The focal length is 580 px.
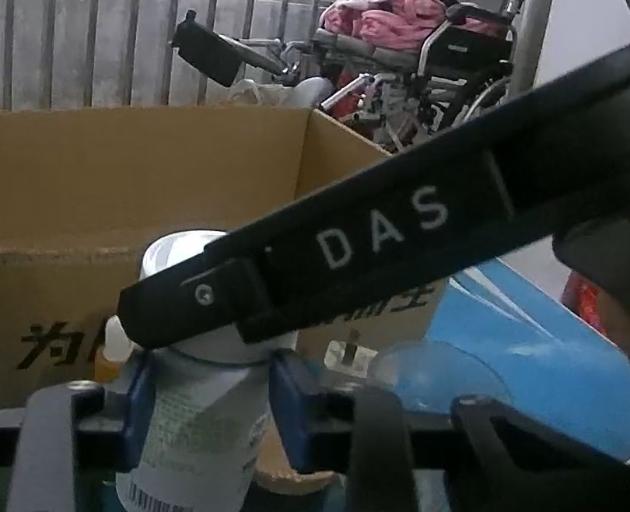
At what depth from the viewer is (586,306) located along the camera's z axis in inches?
53.39

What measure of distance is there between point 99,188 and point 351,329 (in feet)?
0.818

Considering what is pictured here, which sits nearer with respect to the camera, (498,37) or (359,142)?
(359,142)

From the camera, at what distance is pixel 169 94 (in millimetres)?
2110

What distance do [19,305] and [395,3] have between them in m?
1.524

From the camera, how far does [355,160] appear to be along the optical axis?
1.652 feet

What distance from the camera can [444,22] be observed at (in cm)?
151.4

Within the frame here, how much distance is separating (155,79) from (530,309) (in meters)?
1.873

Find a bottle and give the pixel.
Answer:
[200,433]

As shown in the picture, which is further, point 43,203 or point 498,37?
point 498,37

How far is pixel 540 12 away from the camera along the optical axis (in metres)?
1.378

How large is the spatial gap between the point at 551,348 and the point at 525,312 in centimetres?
5.6

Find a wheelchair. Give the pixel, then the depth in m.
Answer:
(449, 43), 1.531 m

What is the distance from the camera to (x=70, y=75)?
188.8 centimetres

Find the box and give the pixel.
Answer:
(145, 191)

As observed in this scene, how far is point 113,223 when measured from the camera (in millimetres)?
493

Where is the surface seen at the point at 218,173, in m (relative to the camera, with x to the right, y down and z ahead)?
(-0.089, -0.078, 0.532)

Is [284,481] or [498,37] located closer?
[284,481]

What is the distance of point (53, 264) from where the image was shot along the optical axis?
253 millimetres

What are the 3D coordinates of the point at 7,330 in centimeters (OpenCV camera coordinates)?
(-15.4, 4.0, 26.0)
